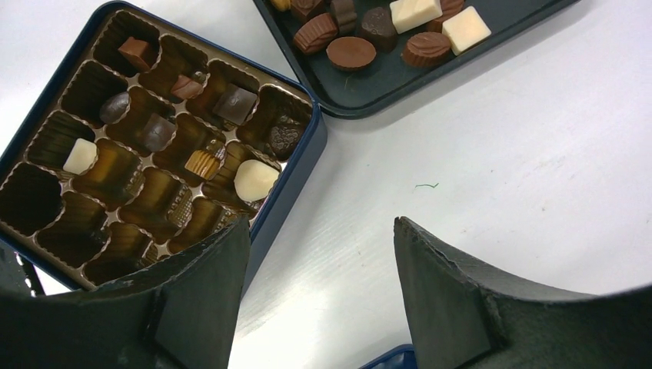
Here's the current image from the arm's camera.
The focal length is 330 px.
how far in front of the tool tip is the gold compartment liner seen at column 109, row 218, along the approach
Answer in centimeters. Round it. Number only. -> 4
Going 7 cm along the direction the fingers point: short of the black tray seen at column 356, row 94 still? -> yes
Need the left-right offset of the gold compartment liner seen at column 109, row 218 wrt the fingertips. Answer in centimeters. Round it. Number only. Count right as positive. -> -14
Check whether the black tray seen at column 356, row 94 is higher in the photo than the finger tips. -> yes
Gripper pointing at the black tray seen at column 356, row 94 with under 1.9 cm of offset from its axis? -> no
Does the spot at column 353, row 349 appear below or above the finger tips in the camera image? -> below
